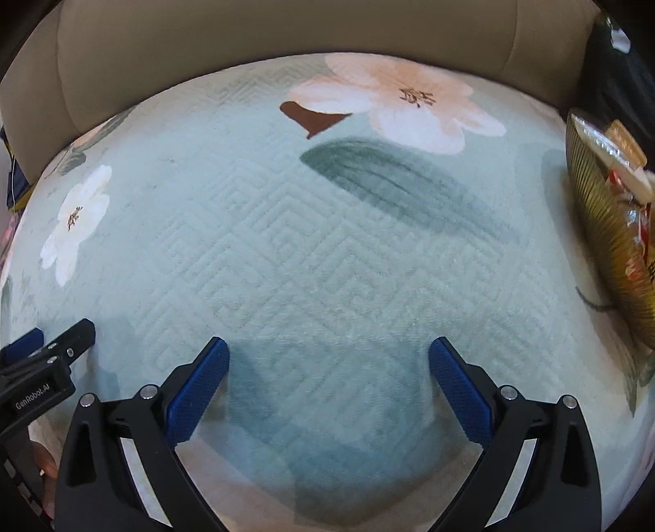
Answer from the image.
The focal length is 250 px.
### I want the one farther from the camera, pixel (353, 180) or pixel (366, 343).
Farther: pixel (353, 180)

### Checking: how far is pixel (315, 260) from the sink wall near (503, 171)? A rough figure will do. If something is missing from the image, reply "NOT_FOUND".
NOT_FOUND

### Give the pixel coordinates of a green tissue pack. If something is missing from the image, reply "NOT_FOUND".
NOT_FOUND

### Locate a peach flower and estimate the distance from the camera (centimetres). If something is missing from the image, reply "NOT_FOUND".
(401, 102), 19 centimeters

